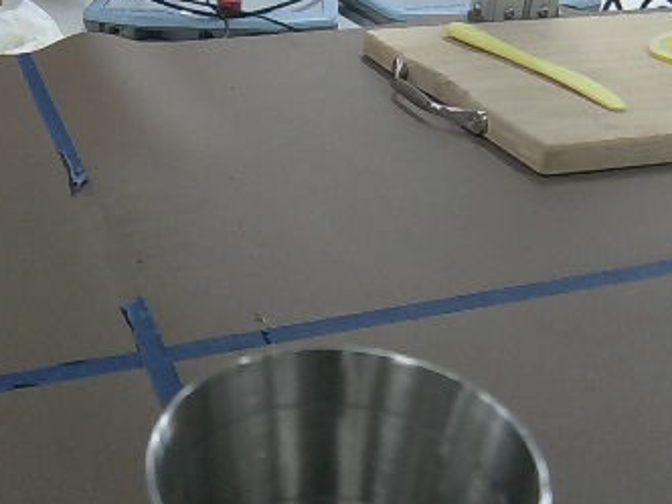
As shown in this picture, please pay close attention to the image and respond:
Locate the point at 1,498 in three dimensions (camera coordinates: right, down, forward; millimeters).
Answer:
(-97, 72, 266)

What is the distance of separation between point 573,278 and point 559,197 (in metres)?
0.085

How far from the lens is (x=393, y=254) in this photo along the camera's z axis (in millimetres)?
418

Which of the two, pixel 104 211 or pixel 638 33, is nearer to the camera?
pixel 104 211

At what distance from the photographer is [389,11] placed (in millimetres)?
1136

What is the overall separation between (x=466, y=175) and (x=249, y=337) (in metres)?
0.195

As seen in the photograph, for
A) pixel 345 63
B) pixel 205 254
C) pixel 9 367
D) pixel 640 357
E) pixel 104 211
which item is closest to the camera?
pixel 9 367

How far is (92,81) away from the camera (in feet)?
1.998

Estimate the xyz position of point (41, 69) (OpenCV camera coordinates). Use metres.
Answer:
(-0.200, -0.124, 0.624)

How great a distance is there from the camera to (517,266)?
1.365 feet

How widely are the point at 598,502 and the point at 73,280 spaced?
0.215m

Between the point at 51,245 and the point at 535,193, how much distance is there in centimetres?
24.0

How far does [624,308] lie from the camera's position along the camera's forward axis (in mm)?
388

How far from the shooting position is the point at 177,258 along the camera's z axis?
402mm

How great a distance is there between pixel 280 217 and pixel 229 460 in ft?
0.965

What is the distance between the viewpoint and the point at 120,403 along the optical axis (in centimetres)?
31.0

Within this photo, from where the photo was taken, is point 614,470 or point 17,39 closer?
point 614,470

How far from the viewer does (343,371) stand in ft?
0.516

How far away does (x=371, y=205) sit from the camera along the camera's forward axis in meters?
0.462

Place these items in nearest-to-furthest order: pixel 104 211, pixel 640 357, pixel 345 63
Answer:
pixel 640 357
pixel 104 211
pixel 345 63

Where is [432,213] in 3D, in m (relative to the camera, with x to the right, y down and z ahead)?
(0.046, -0.018, 0.457)

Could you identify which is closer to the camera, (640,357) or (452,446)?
(452,446)

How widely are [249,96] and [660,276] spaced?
28.9 centimetres
